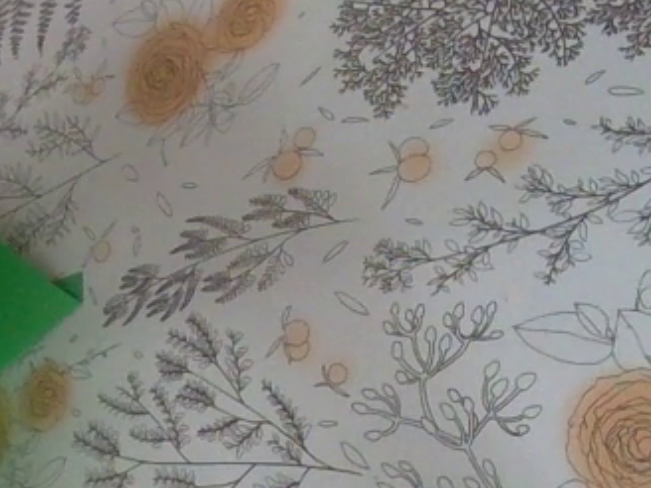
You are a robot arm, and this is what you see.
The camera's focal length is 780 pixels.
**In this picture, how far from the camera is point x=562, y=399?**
Point x=562, y=399 has a depth from the camera of 218 mm.

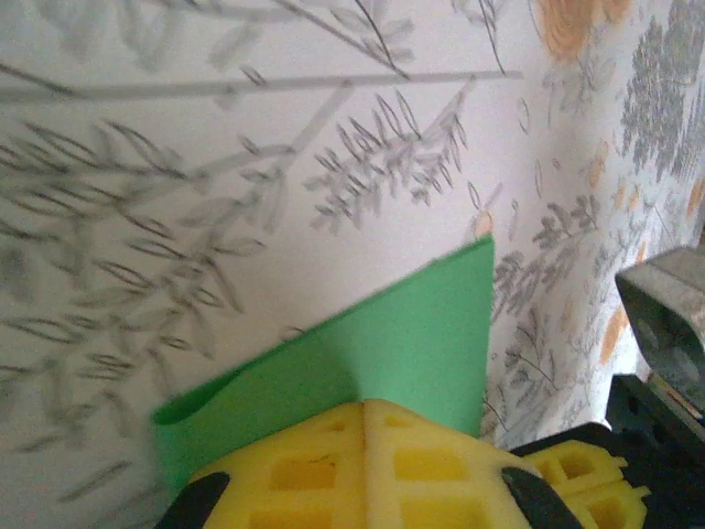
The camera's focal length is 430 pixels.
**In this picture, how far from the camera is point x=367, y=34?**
Point x=367, y=34 has a depth from the camera of 72 mm.

